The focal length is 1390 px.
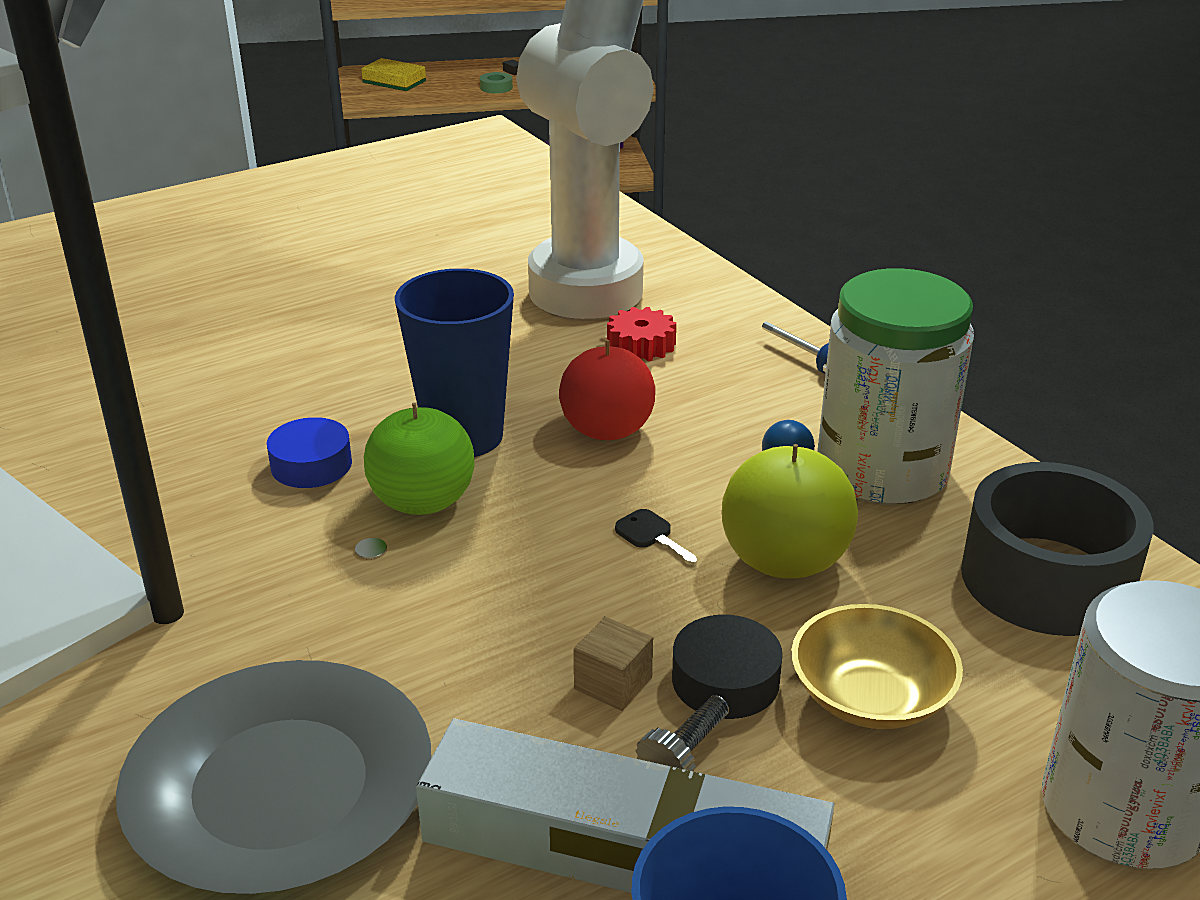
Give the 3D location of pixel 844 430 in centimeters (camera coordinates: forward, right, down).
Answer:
(81.7, 14.4, -1.2)

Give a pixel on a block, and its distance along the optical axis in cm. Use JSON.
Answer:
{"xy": [613, 663], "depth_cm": 68.0}

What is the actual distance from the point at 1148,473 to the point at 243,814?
181.6cm

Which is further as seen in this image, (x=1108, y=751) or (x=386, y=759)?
(x=386, y=759)

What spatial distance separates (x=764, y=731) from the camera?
68.2 cm

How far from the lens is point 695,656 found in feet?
2.283

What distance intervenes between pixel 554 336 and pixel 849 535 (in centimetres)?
33.0

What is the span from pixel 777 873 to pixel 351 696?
0.816 feet

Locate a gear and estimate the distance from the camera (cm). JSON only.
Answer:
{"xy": [642, 332], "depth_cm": 97.7}

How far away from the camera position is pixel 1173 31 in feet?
12.938

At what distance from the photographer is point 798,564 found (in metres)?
0.747

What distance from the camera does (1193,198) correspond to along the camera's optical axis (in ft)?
9.808

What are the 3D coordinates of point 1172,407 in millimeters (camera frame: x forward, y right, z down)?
(2295, 948, -70)

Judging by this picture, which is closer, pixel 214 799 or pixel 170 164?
pixel 214 799

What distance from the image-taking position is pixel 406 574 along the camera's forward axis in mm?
782

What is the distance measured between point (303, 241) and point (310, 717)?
55.6cm

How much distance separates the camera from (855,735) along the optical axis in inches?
26.75

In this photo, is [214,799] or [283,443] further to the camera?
[283,443]

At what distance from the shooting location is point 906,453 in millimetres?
808
